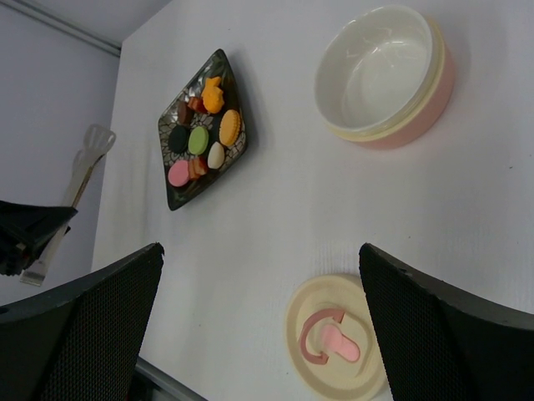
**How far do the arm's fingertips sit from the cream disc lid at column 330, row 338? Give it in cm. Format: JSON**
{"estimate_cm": 19.6}

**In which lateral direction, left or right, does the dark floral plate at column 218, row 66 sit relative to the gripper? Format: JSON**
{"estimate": "left"}

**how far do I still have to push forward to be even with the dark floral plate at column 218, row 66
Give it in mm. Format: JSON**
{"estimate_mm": 383}

